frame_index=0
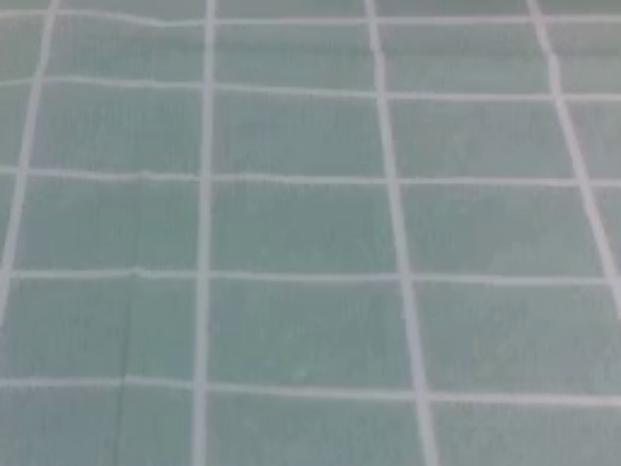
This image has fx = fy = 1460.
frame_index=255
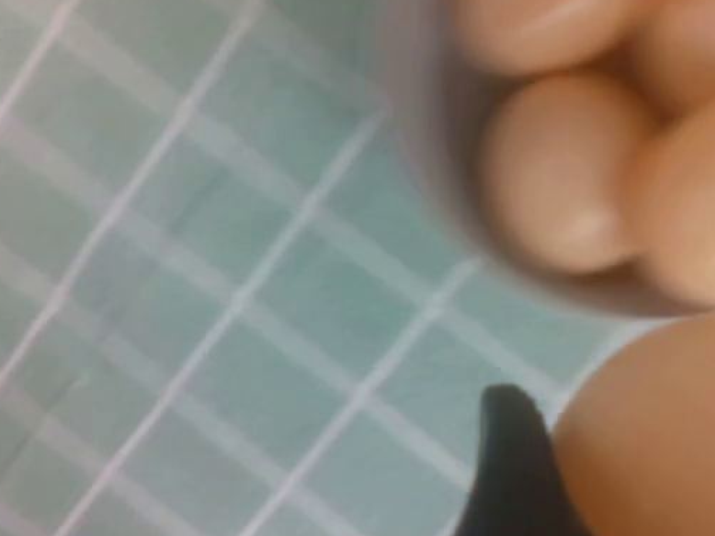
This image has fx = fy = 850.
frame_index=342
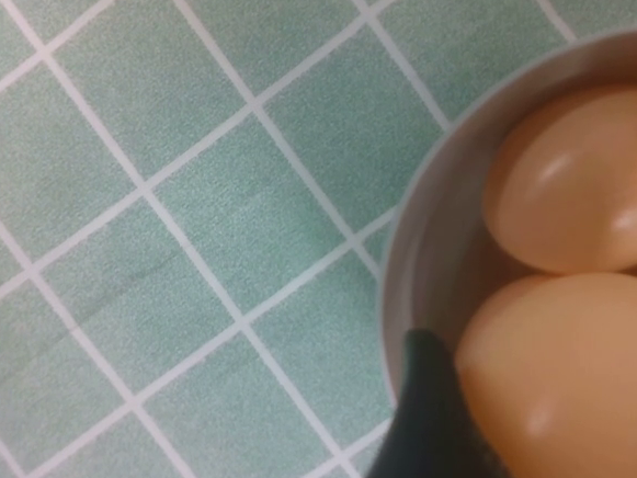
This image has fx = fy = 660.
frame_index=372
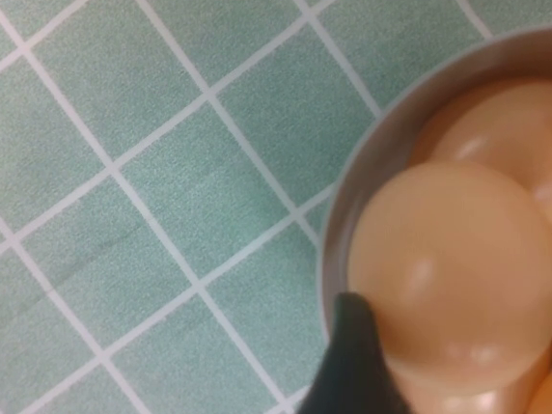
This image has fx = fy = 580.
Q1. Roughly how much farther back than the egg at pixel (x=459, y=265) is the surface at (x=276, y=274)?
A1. Roughly 3.0 inches farther from the camera.

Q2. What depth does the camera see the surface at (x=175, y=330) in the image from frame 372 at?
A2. Approximately 7.5 inches.

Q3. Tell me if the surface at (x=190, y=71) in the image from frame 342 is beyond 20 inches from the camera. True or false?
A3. False.

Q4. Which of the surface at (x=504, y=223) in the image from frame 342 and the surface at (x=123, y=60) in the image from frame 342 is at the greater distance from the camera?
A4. The surface at (x=123, y=60) in the image from frame 342 is more distant.

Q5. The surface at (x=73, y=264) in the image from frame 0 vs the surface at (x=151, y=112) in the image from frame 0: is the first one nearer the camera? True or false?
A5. True.

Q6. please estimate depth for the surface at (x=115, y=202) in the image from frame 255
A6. Estimated at 10.8 inches.

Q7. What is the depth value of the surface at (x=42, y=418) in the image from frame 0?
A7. Somewhere near 11.9 inches.

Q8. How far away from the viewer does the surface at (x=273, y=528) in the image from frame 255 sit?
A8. It's 11.0 inches away.

